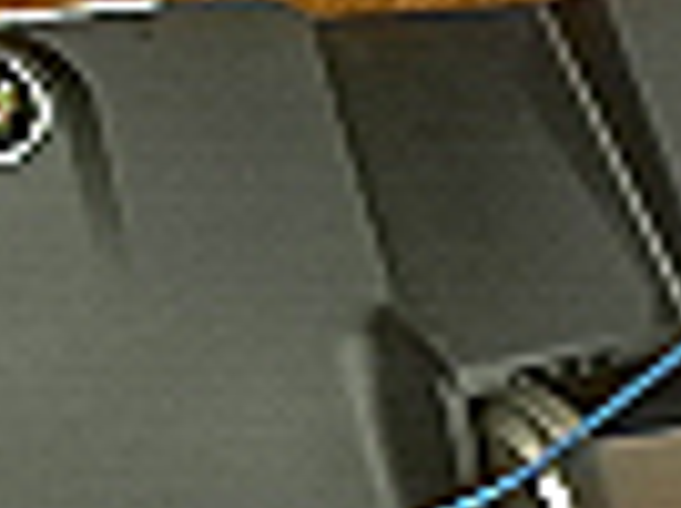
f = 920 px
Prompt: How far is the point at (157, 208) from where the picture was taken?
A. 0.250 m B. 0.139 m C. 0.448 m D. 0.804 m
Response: C

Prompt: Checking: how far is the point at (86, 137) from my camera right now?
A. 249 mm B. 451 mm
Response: B

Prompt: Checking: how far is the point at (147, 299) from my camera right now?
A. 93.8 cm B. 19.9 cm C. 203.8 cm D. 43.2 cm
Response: D

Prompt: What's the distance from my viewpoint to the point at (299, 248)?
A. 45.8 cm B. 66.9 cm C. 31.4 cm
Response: A

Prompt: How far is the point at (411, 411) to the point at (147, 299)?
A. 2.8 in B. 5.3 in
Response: B

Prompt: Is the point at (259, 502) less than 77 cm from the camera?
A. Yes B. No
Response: A

